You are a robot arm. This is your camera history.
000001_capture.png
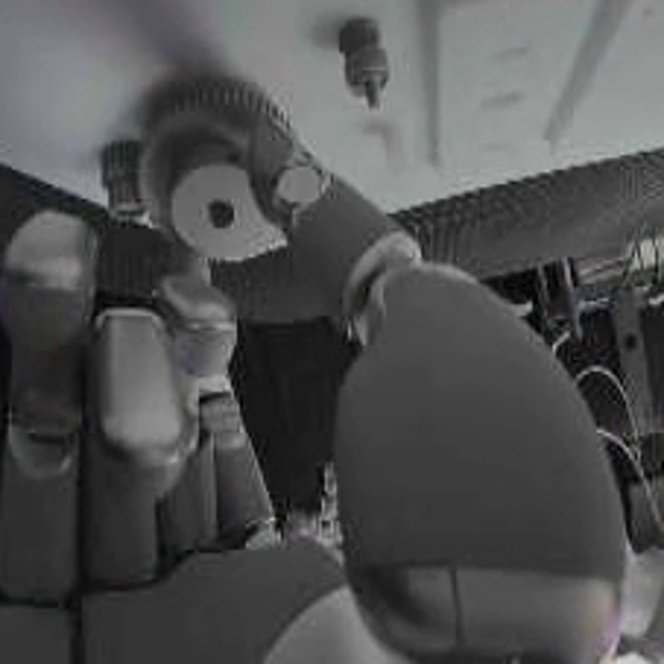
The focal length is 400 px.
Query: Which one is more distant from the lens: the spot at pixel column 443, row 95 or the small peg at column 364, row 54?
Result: the spot at pixel column 443, row 95
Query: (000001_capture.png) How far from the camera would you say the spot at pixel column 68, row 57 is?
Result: about 8.4 cm
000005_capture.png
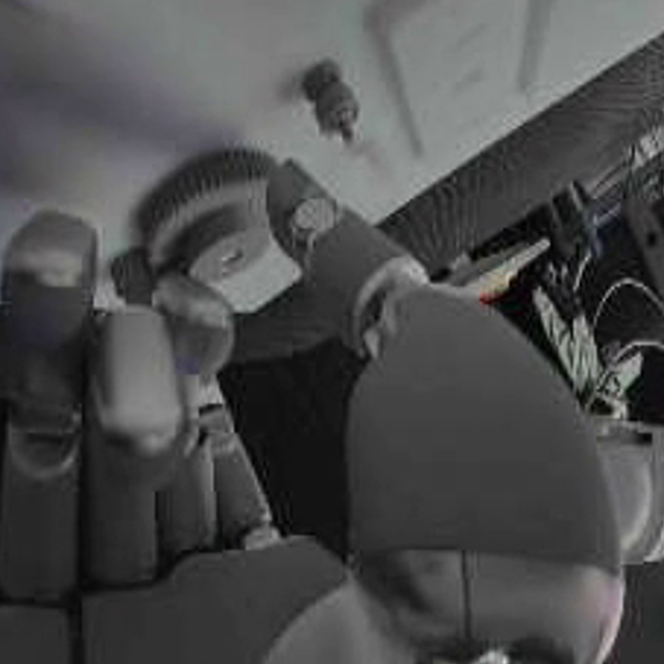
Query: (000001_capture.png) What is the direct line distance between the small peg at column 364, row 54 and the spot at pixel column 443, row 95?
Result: about 4.8 cm
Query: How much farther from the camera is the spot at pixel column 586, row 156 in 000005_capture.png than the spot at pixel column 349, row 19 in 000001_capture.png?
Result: 33.7 cm
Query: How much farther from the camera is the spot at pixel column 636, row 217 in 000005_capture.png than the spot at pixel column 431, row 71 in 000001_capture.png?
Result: 87.0 cm
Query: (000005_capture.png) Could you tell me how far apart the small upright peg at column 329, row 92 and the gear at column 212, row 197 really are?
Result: about 4.7 cm
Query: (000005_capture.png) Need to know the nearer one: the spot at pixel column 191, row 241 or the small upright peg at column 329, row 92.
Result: the small upright peg at column 329, row 92
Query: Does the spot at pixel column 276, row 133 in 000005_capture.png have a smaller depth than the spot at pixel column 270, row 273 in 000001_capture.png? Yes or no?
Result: yes
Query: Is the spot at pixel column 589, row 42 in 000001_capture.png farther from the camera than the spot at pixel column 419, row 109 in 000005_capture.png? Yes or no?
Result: no
